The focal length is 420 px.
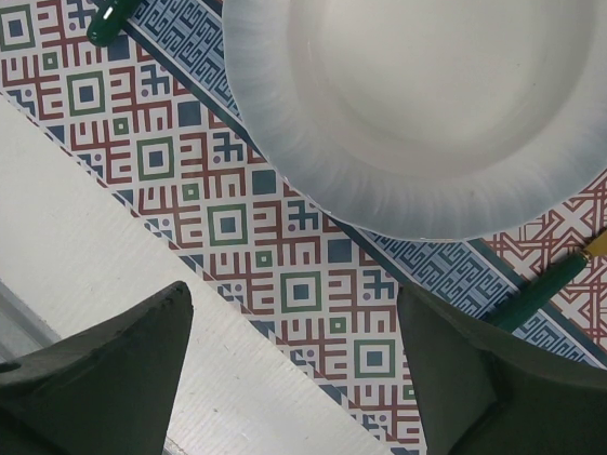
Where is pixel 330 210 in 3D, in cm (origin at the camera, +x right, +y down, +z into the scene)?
(1.4, -0.9, 21.5)

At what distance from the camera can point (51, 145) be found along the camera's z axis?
272 mm

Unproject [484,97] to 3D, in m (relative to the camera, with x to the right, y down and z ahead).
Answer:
(0.098, -0.070, 0.231)

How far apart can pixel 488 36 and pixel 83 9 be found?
23.9cm

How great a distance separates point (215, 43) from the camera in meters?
0.25

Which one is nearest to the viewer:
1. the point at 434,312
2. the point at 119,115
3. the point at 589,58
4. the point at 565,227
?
the point at 434,312

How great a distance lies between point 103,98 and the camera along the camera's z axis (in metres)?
0.27

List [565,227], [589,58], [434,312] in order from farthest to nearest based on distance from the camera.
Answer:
[565,227] > [589,58] > [434,312]

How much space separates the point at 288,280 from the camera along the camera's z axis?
262mm

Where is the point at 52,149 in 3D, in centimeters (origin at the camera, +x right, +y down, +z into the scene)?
(-16.4, -5.1, 27.3)

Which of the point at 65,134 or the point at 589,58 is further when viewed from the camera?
the point at 65,134

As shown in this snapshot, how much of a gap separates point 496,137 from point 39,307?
31.3cm

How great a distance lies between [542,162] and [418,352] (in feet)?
0.45

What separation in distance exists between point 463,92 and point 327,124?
0.255ft

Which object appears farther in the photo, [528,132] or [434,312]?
[528,132]

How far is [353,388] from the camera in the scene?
10.39 inches

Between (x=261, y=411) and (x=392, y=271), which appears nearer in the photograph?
(x=392, y=271)

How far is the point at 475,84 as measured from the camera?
0.23 meters

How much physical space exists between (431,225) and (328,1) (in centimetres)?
12.9

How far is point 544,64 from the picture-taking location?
0.22 m

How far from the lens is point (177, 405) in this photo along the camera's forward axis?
282 mm

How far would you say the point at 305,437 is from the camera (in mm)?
272

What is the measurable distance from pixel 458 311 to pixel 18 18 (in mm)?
311
